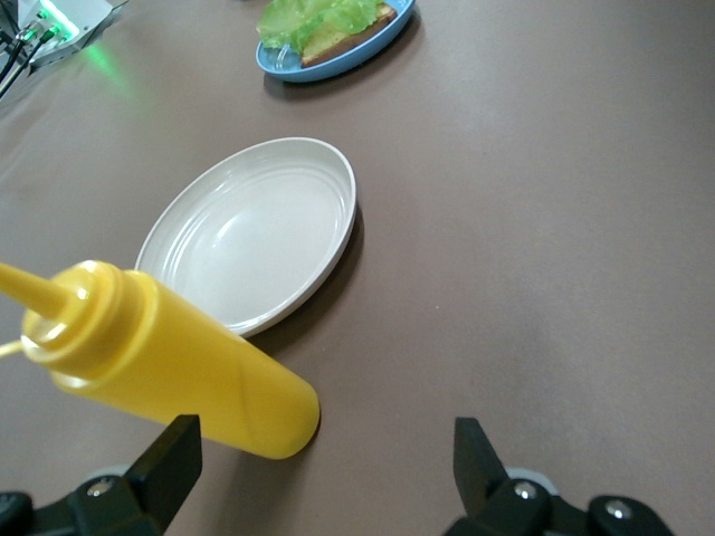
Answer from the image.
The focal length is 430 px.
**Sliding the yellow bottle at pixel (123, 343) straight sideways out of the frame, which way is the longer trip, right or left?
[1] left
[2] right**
2

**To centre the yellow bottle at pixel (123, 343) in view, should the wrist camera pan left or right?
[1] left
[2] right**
1

